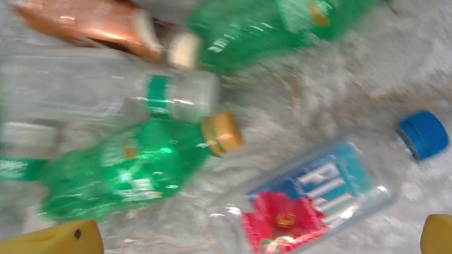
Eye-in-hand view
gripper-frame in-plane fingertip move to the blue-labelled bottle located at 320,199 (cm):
right 3.7, down 6.3
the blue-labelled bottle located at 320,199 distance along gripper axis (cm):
8.8
